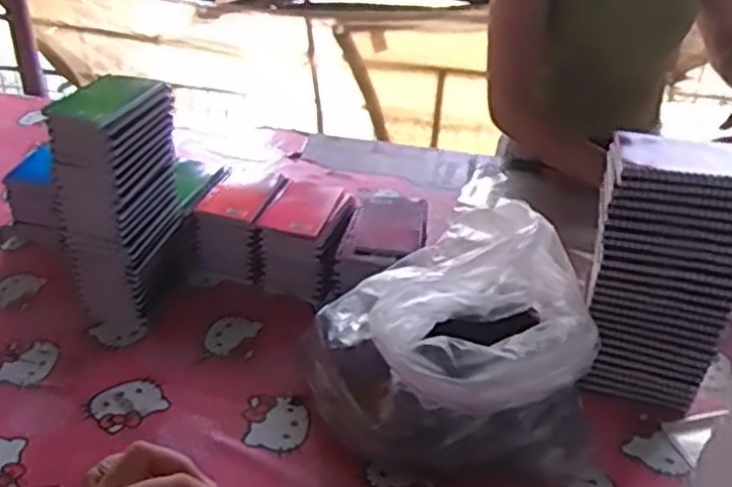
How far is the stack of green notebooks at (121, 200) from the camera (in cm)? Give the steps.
Endpoints: (106, 75), (124, 324)
Real size ~ 30.9 cm
Size in the image = sqrt((124 - 106)**2 + (324 - 75)**2) = 250 px
Focal length ~ 730 px
Distance = focal length * real size / size in the image = 730 * 30.9 / 250 = 90.2 cm
